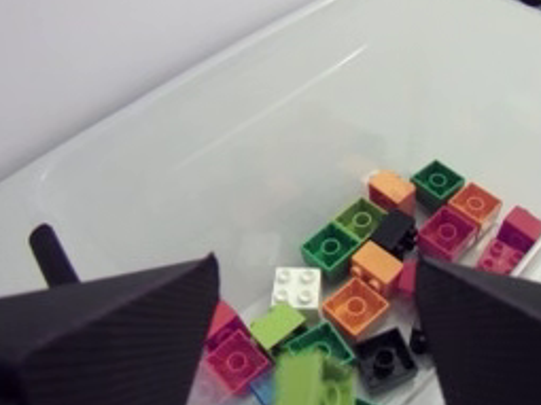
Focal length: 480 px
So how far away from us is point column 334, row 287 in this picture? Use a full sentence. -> Point column 334, row 287 is at a depth of 13.1 inches.
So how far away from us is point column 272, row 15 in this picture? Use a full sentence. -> Point column 272, row 15 is at a depth of 22.7 inches.
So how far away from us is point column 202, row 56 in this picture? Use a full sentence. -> Point column 202, row 56 is at a depth of 22.0 inches.
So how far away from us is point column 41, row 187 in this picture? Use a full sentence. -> Point column 41, row 187 is at a depth of 7.8 inches.
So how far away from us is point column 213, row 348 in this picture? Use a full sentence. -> Point column 213, row 348 is at a depth of 11.9 inches.
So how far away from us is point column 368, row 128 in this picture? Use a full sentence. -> Point column 368, row 128 is at a depth of 12.9 inches.
